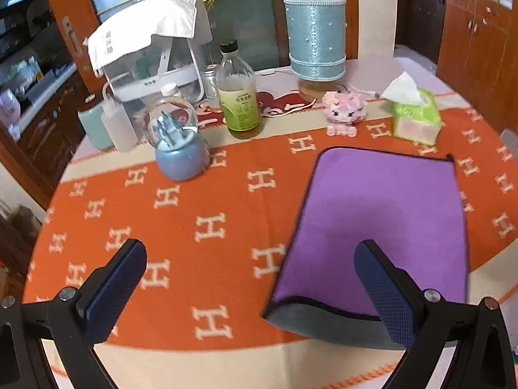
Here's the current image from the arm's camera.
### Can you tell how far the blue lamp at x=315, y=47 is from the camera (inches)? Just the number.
18.0

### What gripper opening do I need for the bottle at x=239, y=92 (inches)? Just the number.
2.9

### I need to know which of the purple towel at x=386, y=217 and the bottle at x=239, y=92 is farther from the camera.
bottle

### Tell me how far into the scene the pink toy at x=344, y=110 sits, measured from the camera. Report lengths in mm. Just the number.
435

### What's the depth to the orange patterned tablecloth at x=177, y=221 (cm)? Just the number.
39.6

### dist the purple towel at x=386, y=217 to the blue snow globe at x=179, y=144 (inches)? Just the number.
14.1

